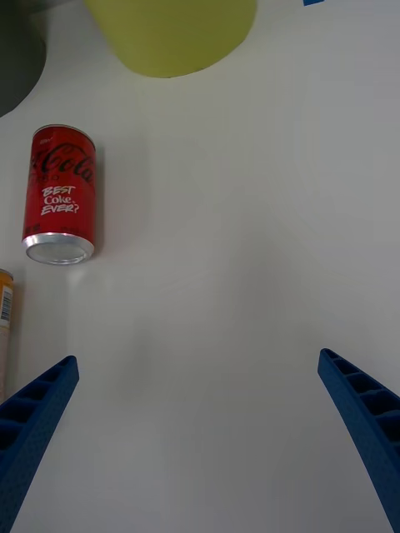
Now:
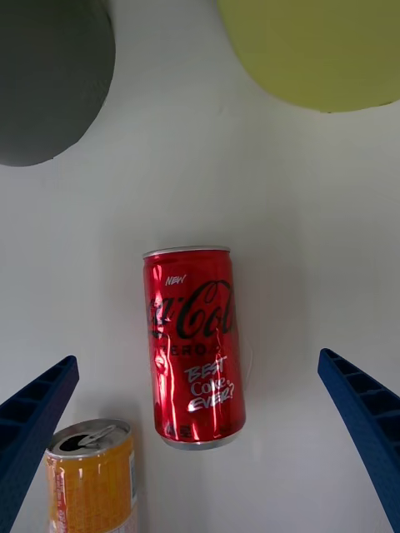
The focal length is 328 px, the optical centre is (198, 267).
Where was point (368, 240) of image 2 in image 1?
[188, 139]
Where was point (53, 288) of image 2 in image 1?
out of view
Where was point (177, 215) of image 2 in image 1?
hidden
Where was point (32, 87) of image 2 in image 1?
out of view
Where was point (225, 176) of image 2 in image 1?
[103, 116]
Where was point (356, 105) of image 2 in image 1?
[179, 67]
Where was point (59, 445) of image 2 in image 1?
out of view
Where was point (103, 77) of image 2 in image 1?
[32, 68]
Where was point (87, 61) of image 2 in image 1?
[18, 51]
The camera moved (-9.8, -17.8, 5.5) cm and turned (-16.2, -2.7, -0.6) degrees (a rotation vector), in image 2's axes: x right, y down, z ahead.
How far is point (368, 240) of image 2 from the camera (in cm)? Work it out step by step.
In image 1: (188, 139)
Lens distortion: small
Corrected for the turn = (188, 139) rotated by (16.2, 2.7, 0.6) degrees = (205, 15)
Parallax in y = 15 - 240 = -225 px
Pixels from centre = 15 - 267 = -252 px
Depth = (focal length · move down - pixels from centre · move ahead) / parallax = (328 · (-17.8) - (-252) · 5.5) / (-225) = (-5838.4 - (-1386)) / (-225) = -4452.4 / (-225) = 19.8 cm
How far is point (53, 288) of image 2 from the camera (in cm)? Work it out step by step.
In image 1: out of view, so can't triangulate
Depth ≈ 25.2 cm
